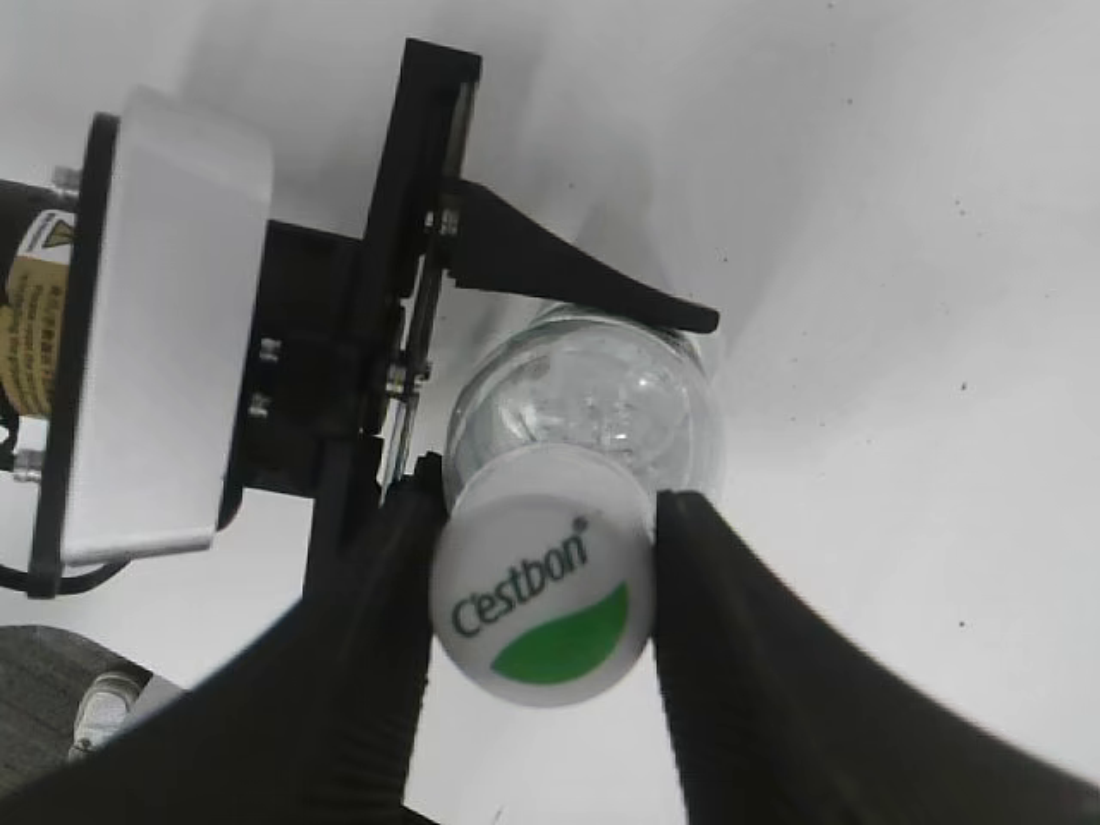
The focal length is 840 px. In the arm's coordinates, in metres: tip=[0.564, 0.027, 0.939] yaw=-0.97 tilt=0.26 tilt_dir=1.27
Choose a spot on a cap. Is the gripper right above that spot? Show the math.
Cap: at (542, 595)
Going straight down, the gripper lands at: (546, 557)
Error right in the image ≈ 0.001 m
Error up in the image ≈ -0.003 m
Image right, in the arm's axes = (cos(yaw), sin(yaw)) = (cos(-0.97), sin(-0.97)) = (0.565, -0.825)
Image up, in the arm's axes = (-sin(yaw), cos(yaw)) = (0.825, 0.565)
Move = error right × image right + error up × image up = 0.001 × (0.565, -0.825) + (-0.003) × (0.825, 0.565) = (-0.002, -0.003) m
New position = tip + move = (0.564, 0.027) + (-0.002, -0.003) = (0.562, 0.024) m
Length of the move = √((-0.002)² + (-0.003)²) = 0.004 m
Lined up (within 0.02 m)? 0.004 < 0.02, so yes
